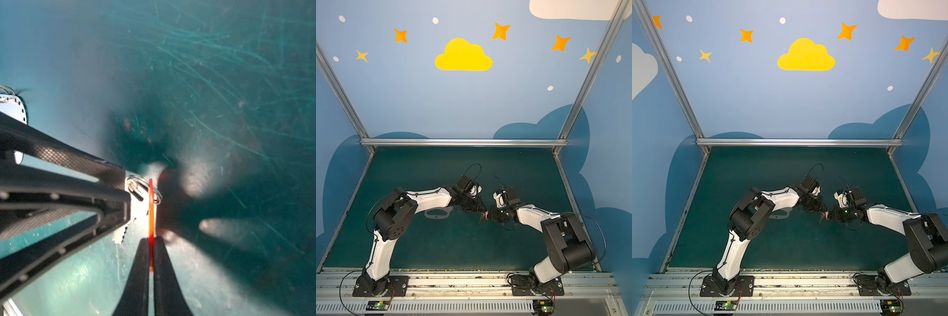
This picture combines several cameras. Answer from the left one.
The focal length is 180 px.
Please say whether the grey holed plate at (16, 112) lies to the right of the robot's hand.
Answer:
no
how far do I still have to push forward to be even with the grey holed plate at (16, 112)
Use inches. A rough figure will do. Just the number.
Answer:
5
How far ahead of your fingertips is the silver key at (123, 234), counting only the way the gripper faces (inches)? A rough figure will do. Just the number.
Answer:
1
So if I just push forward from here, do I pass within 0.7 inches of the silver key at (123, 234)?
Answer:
no
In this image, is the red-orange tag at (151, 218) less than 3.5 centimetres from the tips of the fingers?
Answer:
yes
